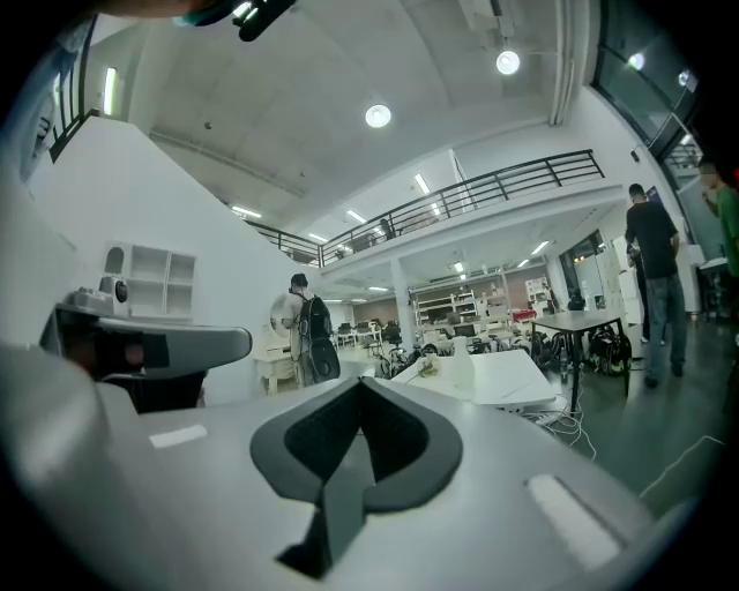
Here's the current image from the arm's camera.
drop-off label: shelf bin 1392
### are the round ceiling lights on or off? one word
On

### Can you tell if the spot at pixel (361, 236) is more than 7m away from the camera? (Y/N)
N

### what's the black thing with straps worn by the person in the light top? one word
Backpack

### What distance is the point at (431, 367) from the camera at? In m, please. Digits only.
0.78

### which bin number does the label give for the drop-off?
bin 1392

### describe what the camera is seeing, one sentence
A wide fisheye view of a bright, high-ceilinged workspace with a railed upper level, tables and shelves, and a few people standing around, with a dark gripper in the foreground.

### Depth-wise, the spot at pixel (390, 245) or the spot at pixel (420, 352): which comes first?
spot at pixel (420, 352)

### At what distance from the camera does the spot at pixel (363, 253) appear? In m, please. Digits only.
4.11

